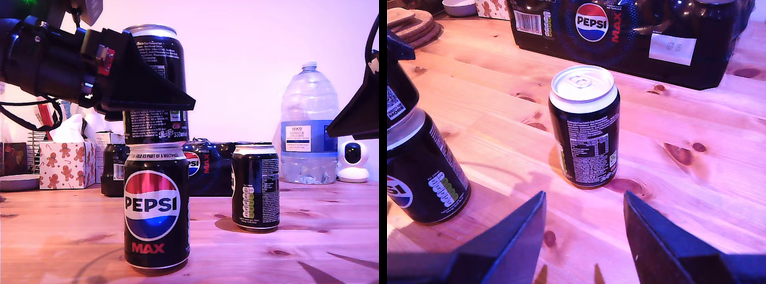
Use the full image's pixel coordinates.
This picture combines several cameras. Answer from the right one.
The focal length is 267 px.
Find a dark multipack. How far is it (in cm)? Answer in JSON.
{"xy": [635, 35], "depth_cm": 39.5}
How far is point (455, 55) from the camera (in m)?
0.54
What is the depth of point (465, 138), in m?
0.36
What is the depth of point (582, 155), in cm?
24.8
